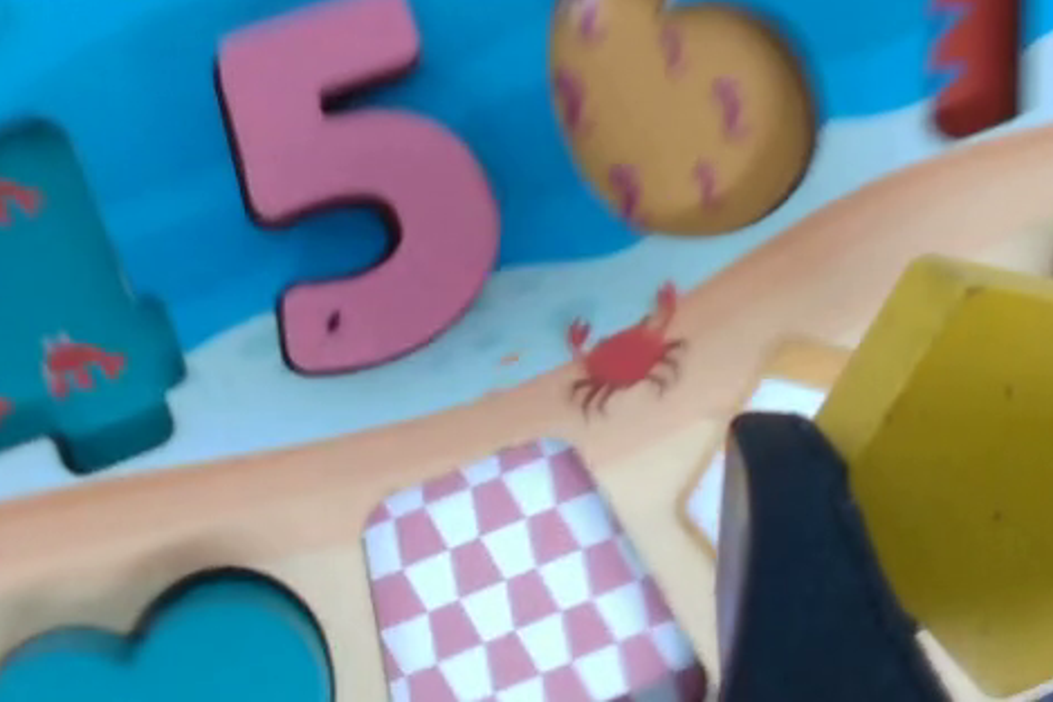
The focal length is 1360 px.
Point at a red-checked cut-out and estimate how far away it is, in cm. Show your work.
Position in the image: (537, 566)
Edges: (367, 570), (645, 570)
Size in the image = 645 - 367 = 278 px
True size: about 3.1 cm
Distance from the camera = focal length * true size / size in the image = 1360 * 3.1 / 278 = 15.2 cm
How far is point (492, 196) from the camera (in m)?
0.149
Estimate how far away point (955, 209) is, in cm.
15.6
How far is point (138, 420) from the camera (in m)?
0.147
